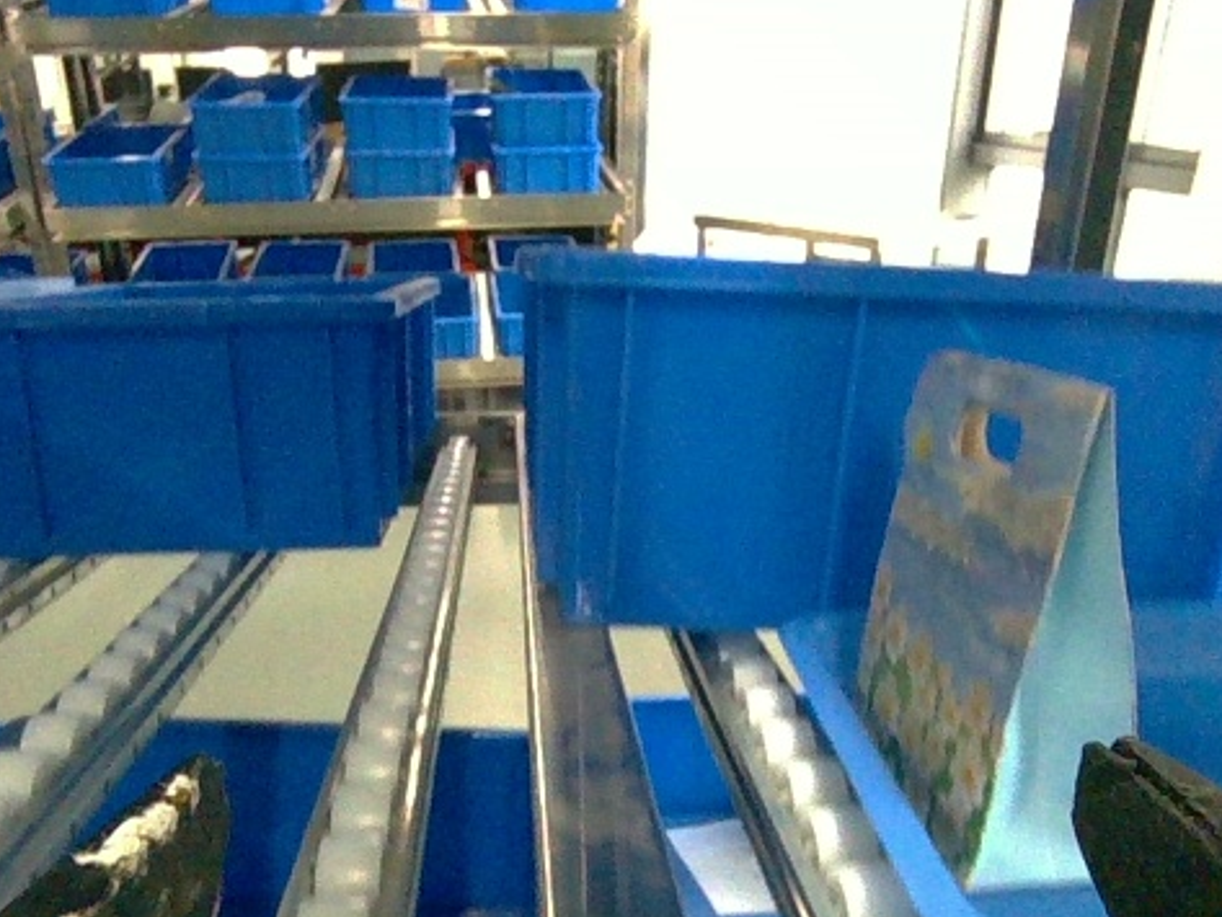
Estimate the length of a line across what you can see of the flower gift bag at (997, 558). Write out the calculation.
Real size ≈ 16.2 cm
Endpoints: (997, 362), (997, 884)
Size in pixels = 884 − 362 = 522 px
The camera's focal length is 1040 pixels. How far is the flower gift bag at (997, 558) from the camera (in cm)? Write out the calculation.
Distance = focal length × real size ÷ size in pixels = 1040 × 16.2 ÷ 522 = 32.3 cm
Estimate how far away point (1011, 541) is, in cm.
30.5
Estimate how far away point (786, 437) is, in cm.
46.2
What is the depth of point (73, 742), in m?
0.45
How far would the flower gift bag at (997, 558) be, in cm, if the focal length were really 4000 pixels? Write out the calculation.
Distance = focal length × real size ÷ size in pixels = 4000 × 16.2 ÷ 522 = 124.1 cm
